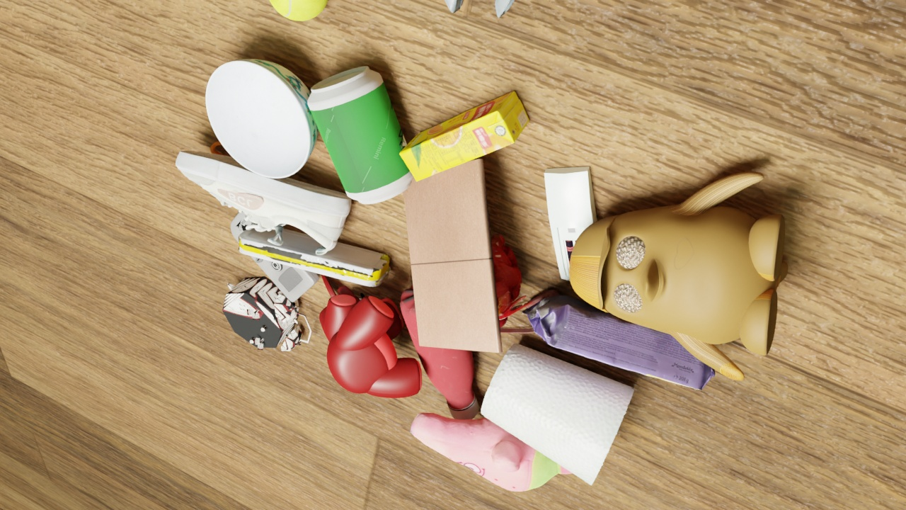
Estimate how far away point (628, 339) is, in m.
0.703
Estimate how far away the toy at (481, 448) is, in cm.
90.8
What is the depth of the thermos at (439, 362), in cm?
90.3
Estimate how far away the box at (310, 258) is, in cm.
88.7
